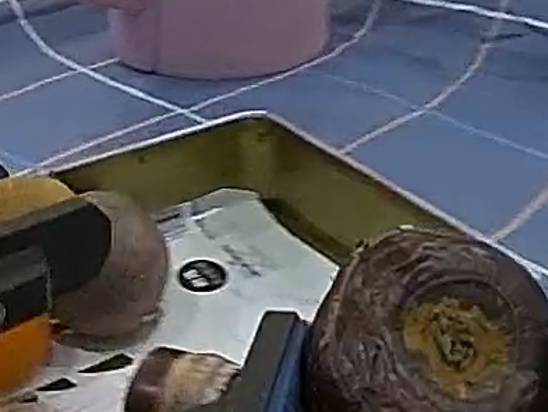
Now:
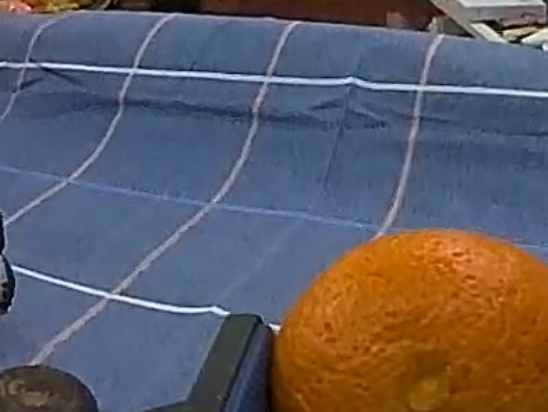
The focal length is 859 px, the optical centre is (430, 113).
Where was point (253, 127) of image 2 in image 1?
out of view
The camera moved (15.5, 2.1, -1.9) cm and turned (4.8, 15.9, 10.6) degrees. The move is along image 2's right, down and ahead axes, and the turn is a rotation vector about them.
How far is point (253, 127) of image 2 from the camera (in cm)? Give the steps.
Same point in image 1: out of view, so can't triangulate
Estimated depth: about 45.0 cm
